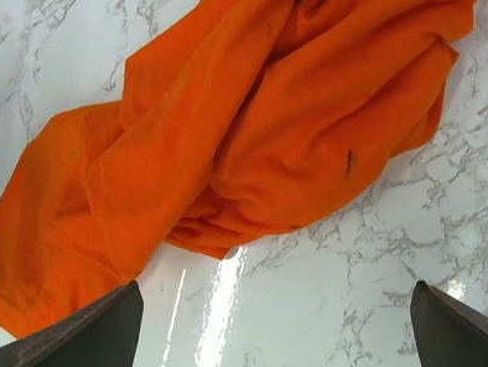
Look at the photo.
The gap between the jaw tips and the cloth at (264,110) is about 0.119 metres.
